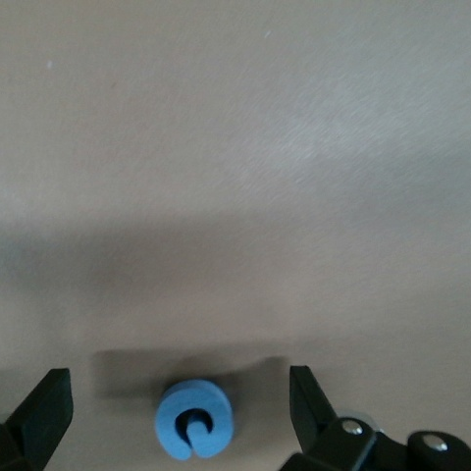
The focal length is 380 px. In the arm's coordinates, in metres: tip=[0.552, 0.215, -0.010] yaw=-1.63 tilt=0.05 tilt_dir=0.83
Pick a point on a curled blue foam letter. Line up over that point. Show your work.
Curled blue foam letter: at (193, 417)
Where the gripper would land: (180, 375)
Error right in the picture ≈ 0.007 m
Error up in the picture ≈ -0.014 m
Picture right, in the arm's axes = (cos(yaw), sin(yaw)) = (cos(-1.63), sin(-1.63)) = (-0.059, -0.998)
Picture up, in the arm's axes = (-sin(yaw), cos(yaw)) = (0.998, -0.059)
Move = error right × picture right + error up × picture up = 0.007 × (-0.059, -0.998) + (-0.014) × (0.998, -0.059) = (-0.014, -0.006) m
Target = tip + move = (0.552, 0.215) + (-0.014, -0.006) = (0.538, 0.209) m
Length of the move = √((-0.014)² + (-0.006)²) = 0.015 m
Lined up before the move (within 0.02 m)? 0.015 < 0.02, so yes
